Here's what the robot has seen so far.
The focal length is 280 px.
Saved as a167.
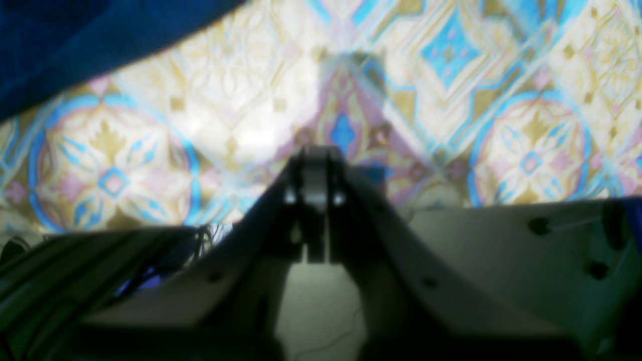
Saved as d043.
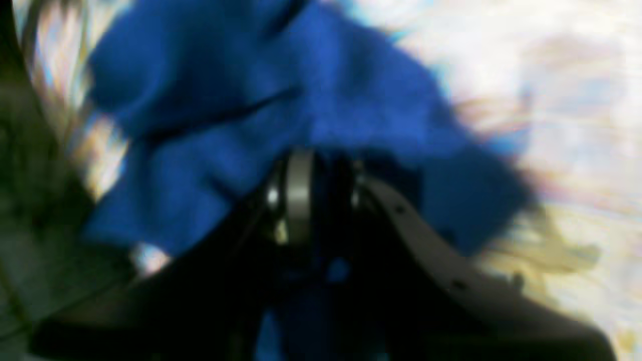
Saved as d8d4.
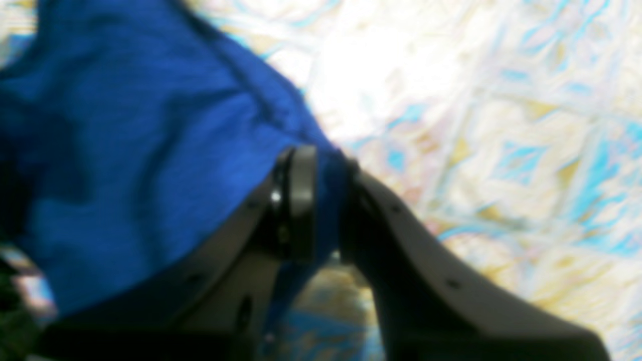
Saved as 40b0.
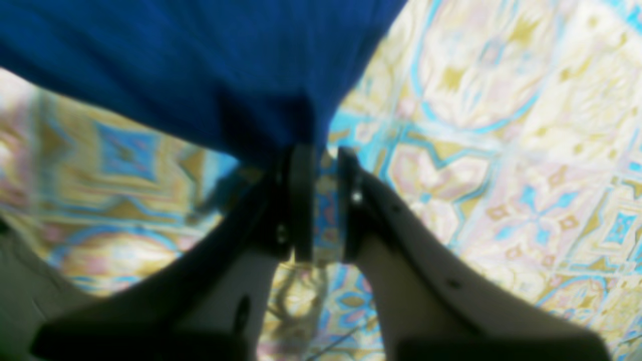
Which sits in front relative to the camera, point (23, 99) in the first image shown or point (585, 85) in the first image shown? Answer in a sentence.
In the comparison between point (23, 99) in the first image shown and point (585, 85) in the first image shown, the closer to the camera is point (23, 99) in the first image shown.
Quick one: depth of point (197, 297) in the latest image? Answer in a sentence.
Looking through the camera, point (197, 297) in the latest image is about 0.052 m away.
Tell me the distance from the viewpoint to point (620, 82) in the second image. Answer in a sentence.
Point (620, 82) in the second image is at a depth of 0.124 m.
